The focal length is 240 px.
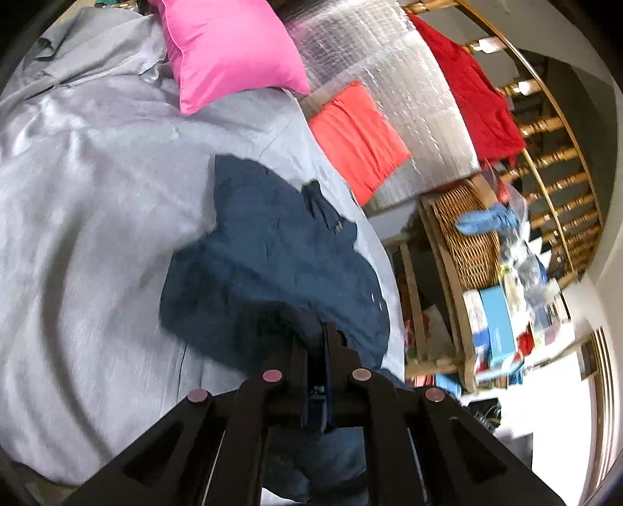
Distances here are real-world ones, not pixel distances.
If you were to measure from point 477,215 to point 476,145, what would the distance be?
0.386 m

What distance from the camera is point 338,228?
1.518 ft

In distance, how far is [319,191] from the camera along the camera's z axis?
45.9 centimetres

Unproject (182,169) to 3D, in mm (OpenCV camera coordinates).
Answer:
(-173, -132, 269)

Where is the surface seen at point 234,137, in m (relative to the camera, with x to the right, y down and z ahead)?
(-0.144, -0.244, 0.385)

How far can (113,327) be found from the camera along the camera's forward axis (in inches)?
5.97

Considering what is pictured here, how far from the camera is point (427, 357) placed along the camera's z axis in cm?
88.6

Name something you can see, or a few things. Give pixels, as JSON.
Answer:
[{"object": "grey bed cover", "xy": [90, 218]}]

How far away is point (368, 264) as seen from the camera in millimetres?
579

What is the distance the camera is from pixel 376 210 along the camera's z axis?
1.217m

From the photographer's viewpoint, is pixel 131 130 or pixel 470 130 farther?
pixel 470 130

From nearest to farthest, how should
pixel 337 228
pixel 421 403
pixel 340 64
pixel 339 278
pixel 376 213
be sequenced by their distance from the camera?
pixel 421 403, pixel 339 278, pixel 337 228, pixel 340 64, pixel 376 213

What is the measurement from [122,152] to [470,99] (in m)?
1.124

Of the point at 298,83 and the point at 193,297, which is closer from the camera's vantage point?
the point at 193,297

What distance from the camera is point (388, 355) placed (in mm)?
614

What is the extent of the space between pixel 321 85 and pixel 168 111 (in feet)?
2.335

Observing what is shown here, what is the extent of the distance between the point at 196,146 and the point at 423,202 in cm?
106.8

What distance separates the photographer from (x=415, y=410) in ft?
0.200
